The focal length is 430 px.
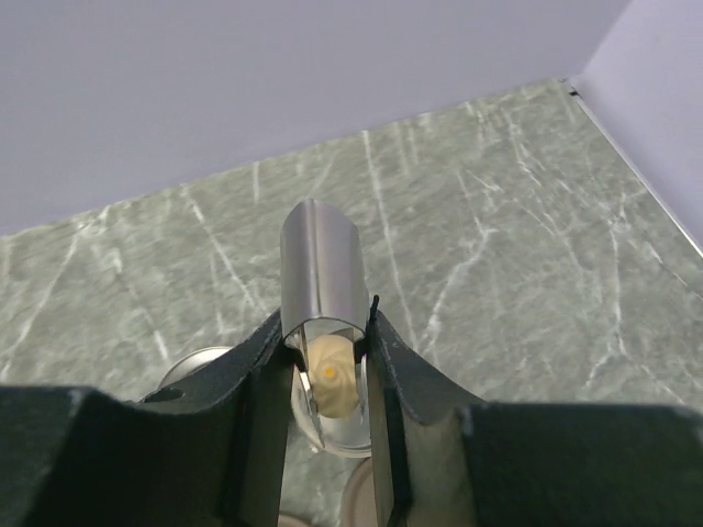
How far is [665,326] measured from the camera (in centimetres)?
49.5

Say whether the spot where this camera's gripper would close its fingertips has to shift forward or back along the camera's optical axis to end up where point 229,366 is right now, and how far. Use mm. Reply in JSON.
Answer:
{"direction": "back", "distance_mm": 57}

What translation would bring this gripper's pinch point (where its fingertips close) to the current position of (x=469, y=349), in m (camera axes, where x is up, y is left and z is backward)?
(-0.072, -0.134, -0.311)

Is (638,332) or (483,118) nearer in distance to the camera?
(638,332)

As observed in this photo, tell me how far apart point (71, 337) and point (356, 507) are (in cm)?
32.1

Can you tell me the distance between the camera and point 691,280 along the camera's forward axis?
525 millimetres

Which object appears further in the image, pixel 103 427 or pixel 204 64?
pixel 204 64

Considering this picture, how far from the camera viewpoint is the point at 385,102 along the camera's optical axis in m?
0.55

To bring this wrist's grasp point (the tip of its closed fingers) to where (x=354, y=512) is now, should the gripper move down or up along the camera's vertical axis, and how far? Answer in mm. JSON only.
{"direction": "down", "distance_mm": 199}

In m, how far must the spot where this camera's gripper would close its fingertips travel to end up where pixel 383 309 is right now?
0.33

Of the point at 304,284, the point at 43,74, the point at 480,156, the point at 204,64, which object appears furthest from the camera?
the point at 480,156

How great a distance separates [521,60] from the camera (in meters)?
0.59

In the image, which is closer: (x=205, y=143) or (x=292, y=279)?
(x=292, y=279)

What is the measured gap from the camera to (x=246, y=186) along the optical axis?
517mm

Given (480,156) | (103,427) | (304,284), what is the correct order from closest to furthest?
(103,427), (304,284), (480,156)

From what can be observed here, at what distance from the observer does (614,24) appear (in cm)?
60.1

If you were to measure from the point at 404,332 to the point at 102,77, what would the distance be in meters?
0.37

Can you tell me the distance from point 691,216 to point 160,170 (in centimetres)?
69.0

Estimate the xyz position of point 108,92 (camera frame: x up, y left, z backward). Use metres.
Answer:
(0.157, 0.219, -0.385)

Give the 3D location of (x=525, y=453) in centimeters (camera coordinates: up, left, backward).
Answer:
(-1.4, -1.3, -3.2)

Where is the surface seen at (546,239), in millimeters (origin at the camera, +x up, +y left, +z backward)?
(32, -242, -528)

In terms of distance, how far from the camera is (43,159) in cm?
41.3

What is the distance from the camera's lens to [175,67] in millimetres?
391

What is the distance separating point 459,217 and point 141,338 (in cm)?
38.2

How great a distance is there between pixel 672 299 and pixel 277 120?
51.6cm

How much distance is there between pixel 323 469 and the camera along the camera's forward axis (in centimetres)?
39.9

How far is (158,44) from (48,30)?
78 millimetres
